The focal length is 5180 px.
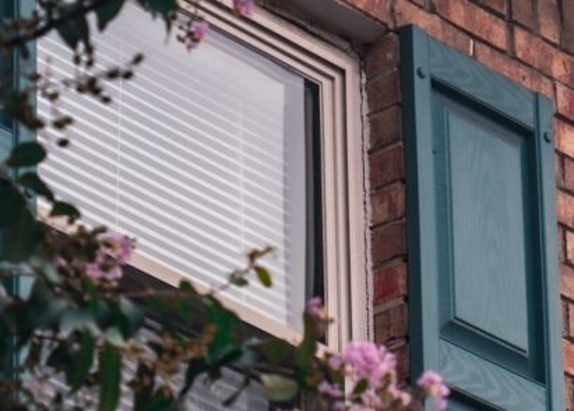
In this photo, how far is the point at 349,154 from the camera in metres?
11.0

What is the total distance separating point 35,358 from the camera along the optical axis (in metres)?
6.03

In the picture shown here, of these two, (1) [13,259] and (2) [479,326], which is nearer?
(1) [13,259]

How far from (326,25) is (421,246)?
2.40ft

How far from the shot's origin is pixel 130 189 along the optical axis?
10.3m

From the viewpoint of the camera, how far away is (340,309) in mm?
10669

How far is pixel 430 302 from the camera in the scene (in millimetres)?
10584

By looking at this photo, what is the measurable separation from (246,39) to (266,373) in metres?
4.58

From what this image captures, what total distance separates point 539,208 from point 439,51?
0.40m

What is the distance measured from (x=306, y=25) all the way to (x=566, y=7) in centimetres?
106

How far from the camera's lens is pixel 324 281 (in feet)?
35.3

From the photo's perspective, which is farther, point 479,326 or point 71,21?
point 479,326

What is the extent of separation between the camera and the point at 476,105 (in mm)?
11217

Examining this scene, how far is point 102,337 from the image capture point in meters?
5.91

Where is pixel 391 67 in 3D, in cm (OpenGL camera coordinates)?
(23, 30, -1116)

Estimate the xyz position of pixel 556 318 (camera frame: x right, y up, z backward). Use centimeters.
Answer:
(57, -24, -1099)

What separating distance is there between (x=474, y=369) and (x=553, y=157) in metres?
0.94

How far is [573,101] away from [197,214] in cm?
155

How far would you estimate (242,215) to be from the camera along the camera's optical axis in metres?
10.7

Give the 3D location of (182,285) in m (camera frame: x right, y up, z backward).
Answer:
(-0.12, -0.09, -6.08)
